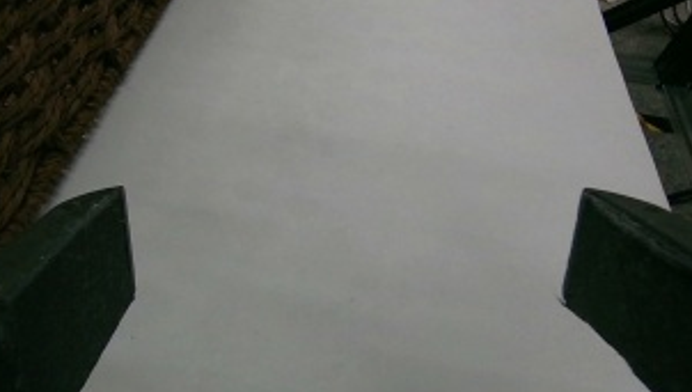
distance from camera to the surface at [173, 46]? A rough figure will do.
22 centimetres.
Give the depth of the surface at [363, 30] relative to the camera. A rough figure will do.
25 centimetres.
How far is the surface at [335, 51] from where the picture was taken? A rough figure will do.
23 centimetres.
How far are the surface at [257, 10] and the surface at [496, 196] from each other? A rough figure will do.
15 centimetres.
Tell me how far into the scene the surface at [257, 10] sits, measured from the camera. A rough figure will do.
25 centimetres.
